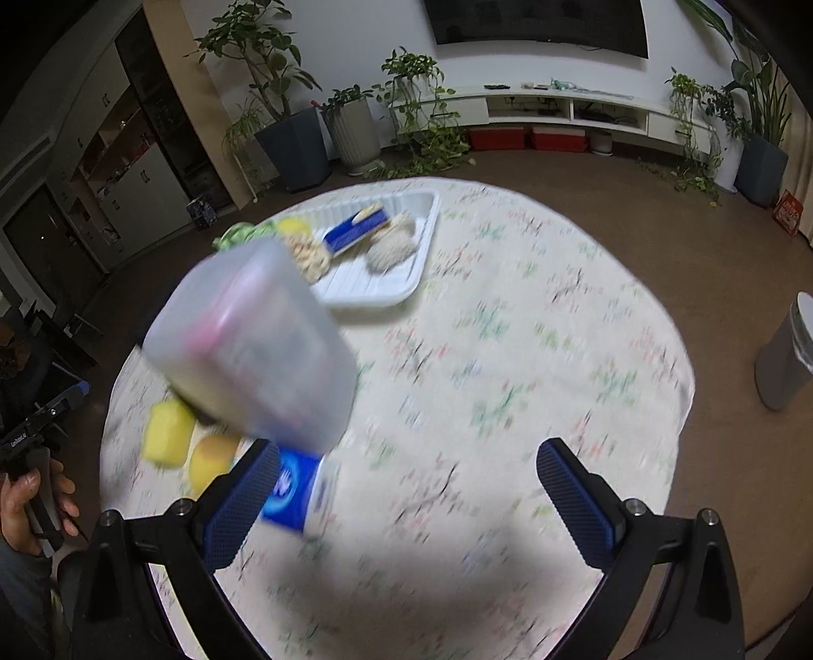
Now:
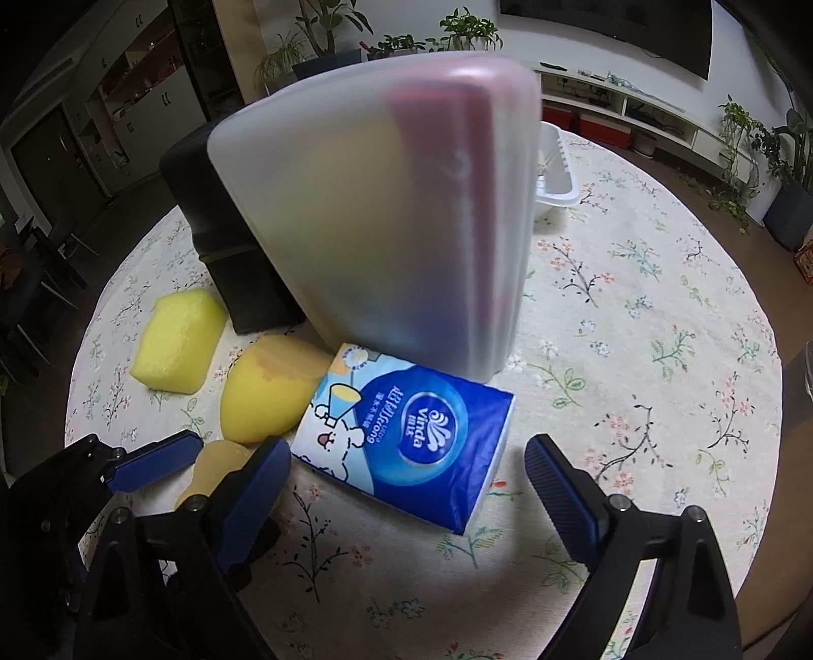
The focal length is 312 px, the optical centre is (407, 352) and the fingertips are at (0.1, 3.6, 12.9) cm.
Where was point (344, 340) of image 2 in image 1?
[243, 435]
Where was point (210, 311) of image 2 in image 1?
[183, 415]
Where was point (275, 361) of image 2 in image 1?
[210, 450]
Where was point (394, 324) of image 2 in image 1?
[259, 428]
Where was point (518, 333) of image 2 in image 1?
[352, 417]
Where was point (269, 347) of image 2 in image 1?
[207, 442]
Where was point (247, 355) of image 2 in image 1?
[198, 447]
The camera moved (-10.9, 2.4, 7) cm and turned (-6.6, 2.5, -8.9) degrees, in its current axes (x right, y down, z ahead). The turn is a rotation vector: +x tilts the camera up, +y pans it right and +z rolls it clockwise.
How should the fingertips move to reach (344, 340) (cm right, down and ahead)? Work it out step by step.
Same point in image 1: (243, 435)
Lens distortion: too large to triangulate
Estimated depth ~ 13.4 cm
Right of the camera = (x - centre x) * depth / focal length = (344 - 407) * 13.4 / 312 = -2.7 cm
Down from the camera = (y - centre y) * depth / focal length = (340 - 352) * 13.4 / 312 = -0.5 cm
From the fingertips = (right, down, depth) - fingertips = (-2.7, -0.5, 13.4) - (0.1, 3.6, 12.9) = (-2.8, -4.1, 0.5) cm
Between the fingers? no
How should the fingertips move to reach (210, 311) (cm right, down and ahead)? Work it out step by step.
Same point in image 1: (183, 415)
Lens distortion: too large to triangulate
Estimated depth ~ 16.3 cm
Right of the camera ~ -12.1 cm
Down from the camera ~ -2.5 cm
From the fingertips = (right, down, depth) - fingertips = (-12.1, -2.5, 16.3) - (0.1, 3.6, 12.9) = (-12.2, -6.1, 3.4) cm
Between the fingers? no
